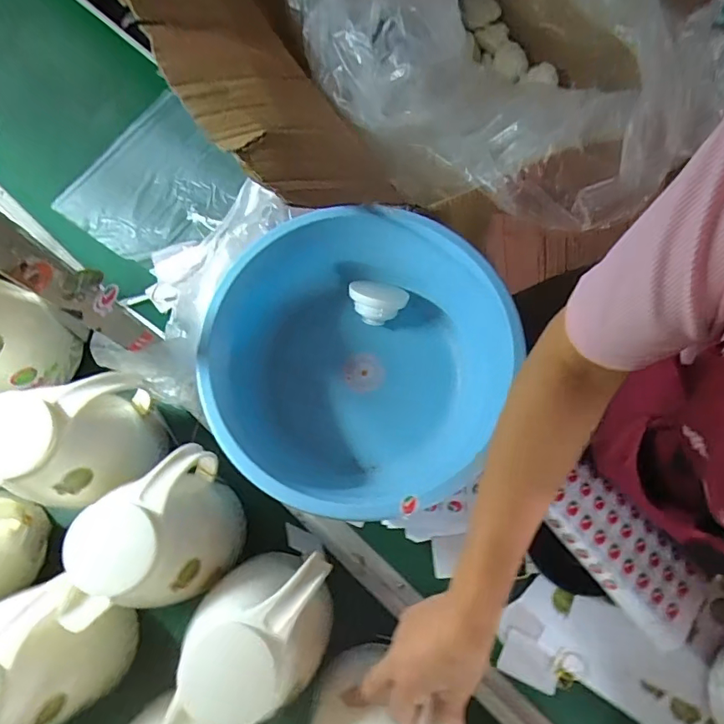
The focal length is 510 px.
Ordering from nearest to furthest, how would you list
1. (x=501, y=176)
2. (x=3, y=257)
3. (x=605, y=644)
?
(x=3, y=257) < (x=605, y=644) < (x=501, y=176)

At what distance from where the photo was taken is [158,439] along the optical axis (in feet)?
2.163

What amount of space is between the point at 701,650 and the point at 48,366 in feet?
2.954

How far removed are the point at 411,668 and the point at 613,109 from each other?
0.761m

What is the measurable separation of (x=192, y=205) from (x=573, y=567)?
29.78 inches

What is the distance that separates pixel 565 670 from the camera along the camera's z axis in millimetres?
611

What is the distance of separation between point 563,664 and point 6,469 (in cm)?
65.5

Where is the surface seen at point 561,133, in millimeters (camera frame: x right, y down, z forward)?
(284, -325, 721)

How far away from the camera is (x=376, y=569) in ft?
2.128

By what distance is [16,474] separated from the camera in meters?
0.494

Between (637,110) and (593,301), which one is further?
(637,110)

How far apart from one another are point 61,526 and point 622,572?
27.52 inches

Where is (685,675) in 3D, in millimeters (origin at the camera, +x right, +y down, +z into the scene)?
(384, 372, 601)

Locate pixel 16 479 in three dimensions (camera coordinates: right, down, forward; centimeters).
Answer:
(-34.0, 11.6, 49.8)

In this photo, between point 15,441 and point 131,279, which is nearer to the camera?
point 15,441

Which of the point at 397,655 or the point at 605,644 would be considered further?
the point at 605,644

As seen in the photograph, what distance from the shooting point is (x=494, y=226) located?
2.548ft

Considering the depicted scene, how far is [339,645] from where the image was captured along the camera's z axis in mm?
617

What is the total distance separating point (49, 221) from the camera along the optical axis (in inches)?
31.51

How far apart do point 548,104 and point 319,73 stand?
34.9cm

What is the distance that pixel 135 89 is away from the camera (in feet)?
3.095

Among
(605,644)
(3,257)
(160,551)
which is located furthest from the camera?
(605,644)

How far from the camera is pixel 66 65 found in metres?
0.917
